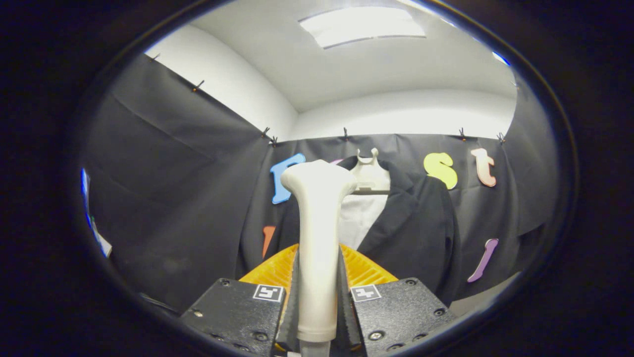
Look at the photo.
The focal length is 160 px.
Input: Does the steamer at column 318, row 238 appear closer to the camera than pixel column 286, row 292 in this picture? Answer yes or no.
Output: no
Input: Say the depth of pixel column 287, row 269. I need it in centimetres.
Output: 8.9 cm.
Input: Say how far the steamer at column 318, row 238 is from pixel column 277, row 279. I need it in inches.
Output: Approximately 1.9 in.
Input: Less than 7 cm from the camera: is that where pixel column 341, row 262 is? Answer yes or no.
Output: no
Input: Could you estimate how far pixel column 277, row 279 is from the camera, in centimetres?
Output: About 7.4 cm.
